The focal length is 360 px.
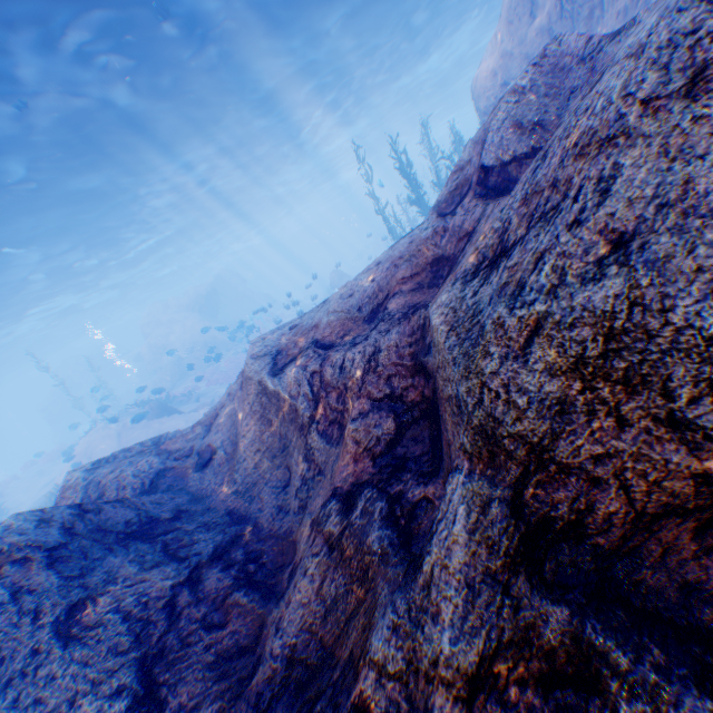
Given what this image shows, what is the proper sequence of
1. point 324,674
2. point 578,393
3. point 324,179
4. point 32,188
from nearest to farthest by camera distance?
1. point 578,393
2. point 324,674
3. point 32,188
4. point 324,179

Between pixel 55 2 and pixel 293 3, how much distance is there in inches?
301

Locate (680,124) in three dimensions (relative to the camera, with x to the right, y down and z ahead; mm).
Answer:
(1401, -1005, 1543)

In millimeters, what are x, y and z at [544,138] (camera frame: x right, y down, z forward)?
(1952, -2265, 3707)

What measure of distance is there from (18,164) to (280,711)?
1759 centimetres

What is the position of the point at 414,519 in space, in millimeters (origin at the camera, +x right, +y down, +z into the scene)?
(418, 1166, 2547)

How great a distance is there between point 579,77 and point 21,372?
7301cm

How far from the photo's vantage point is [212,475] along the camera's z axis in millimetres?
4996

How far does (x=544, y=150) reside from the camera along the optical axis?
2.41m

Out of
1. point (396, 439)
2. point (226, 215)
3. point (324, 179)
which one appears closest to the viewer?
point (396, 439)

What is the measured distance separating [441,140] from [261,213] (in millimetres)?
49635

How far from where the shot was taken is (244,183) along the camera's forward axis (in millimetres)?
28016

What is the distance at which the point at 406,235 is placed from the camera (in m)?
5.23

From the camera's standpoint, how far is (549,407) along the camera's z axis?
5.52ft

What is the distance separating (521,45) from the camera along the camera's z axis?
9.87 m

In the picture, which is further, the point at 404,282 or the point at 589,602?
the point at 404,282

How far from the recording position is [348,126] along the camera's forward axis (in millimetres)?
29047

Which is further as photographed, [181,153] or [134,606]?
[181,153]

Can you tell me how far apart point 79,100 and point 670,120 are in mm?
15678

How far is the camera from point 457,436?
2.22 metres

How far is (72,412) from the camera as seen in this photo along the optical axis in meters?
44.6

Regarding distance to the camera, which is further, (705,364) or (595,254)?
(595,254)

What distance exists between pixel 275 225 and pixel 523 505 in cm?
6014
